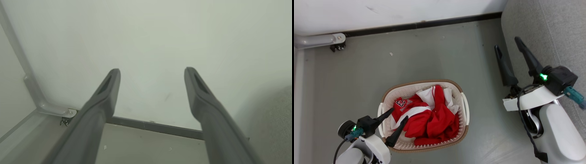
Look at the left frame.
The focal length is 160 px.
Find the depth of pixel 6,10. [centimetres] Format: JSON
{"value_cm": 55.6}
Is distance camera to pixel 194,107 smaller than 20 cm? Format: JSON
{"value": true}
How far back from pixel 136,64 is pixel 75,75 along the optical axis? [centimetres] Format: JSON
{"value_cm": 11.4}
Tell me the distance between pixel 56,11 and pixel 194,107. [centimetres] Format: JSON
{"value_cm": 57.3}
Pixel 140,121 — depth? [centimetres] Format: JSON
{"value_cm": 69.5}
So how far away from us is pixel 56,11 in this picture? [centimetres] Format: JSON
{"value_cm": 50.1}
camera to pixel 168,32 distance pls
[centimetres] Format: JSON
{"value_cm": 43.8}
How far would I have to move to get from pixel 140,121 to pixel 136,64 in a straight line? [centimetres] Format: JSON
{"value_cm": 27.6}
